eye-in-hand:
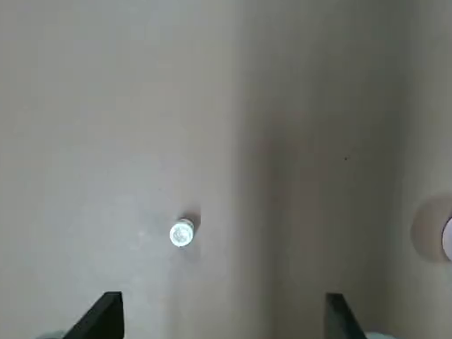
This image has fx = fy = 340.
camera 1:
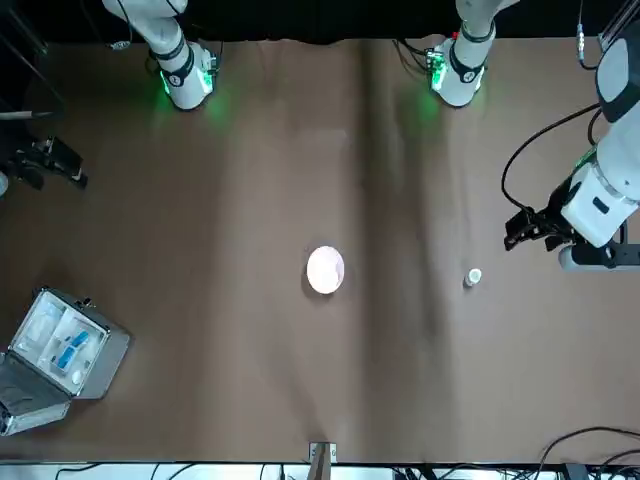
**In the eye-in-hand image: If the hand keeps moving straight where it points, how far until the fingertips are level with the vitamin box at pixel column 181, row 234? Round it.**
13 inches

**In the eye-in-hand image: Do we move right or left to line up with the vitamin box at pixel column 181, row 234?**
left

